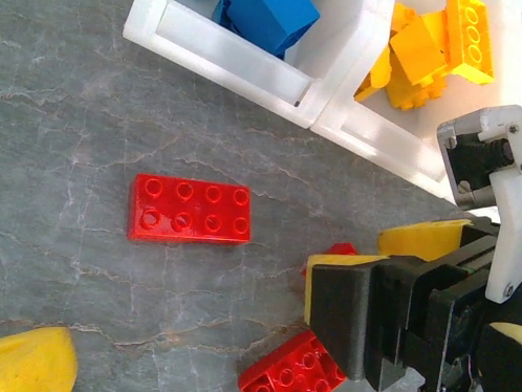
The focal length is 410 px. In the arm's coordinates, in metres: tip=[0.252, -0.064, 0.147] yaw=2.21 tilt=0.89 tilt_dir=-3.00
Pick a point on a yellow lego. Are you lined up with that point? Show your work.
Yellow lego: at (470, 50)
Where the gripper would land if lowered vertically: (139, 332)
Error right in the image ~ 0.182 m
Error up in the image ~ 0.178 m
Image right, in the arm's axes = (cos(yaw), sin(yaw)) = (cos(2.21), sin(2.21)) = (-0.597, 0.803)
Image up, in the arm's axes = (-sin(yaw), cos(yaw)) = (-0.803, -0.597)
Move = error right * image right + error up * image up = 0.182 * (-0.597, 0.803) + 0.178 * (-0.803, -0.597) = (-0.252, 0.040) m
Goal = tip + move = (0.252, -0.064) + (-0.252, 0.040) = (0.000, -0.024) m
Distance to move = sqrt((-0.252)**2 + 0.040**2) = 0.255 m
Lined up (within 0.02 m)? 0.255 >= 0.02, so no
